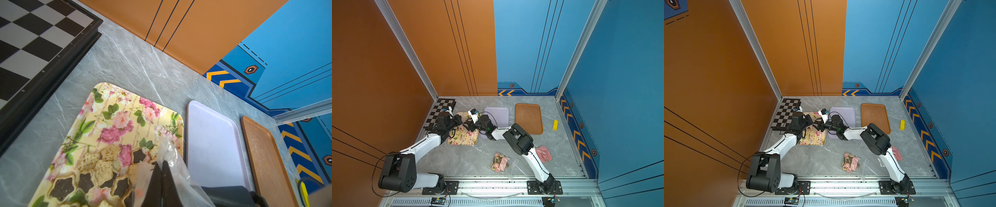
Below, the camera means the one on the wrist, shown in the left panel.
Question: Does the spot at pixel 230,148 fall at a range of less than 700 millimetres from the camera?
[a] Yes
[b] No
Answer: a

Question: How far away from the viewer does the floral tray at pixel 115,107 sit?
[a] 237 millimetres
[b] 131 millimetres
Answer: a

Question: The spot at pixel 168,149 is less than 50 millimetres from camera, true?
[a] Yes
[b] No
Answer: b

Question: How far apart are the floral tray at pixel 115,107 and the spot at pixel 69,193 in real space, point to point?
[a] 136 millimetres
[b] 67 millimetres
[c] 96 millimetres
[d] 194 millimetres
Answer: a

Question: Work out how far the spot at pixel 207,112 is from the spot at pixel 103,149.
[a] 146 millimetres
[b] 311 millimetres
Answer: b

Question: Could you estimate how far the spot at pixel 207,112 is from the camera?
[a] 181 millimetres
[b] 86 millimetres
[c] 41 millimetres
[d] 381 millimetres
Answer: d

Question: Say the depth of the spot at pixel 261,134.
[a] 759 millimetres
[b] 503 millimetres
Answer: b

